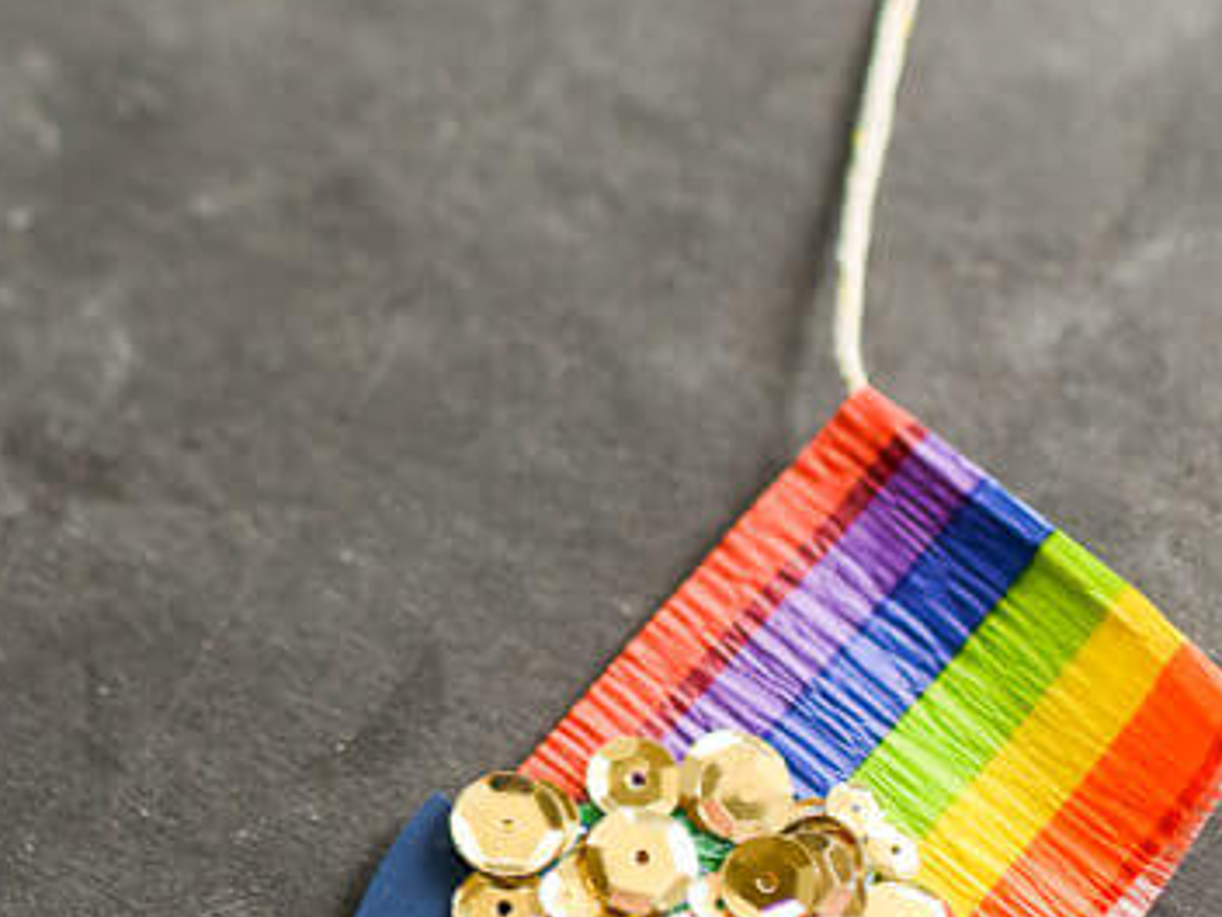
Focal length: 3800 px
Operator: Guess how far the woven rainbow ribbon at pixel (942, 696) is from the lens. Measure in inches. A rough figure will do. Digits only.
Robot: 11
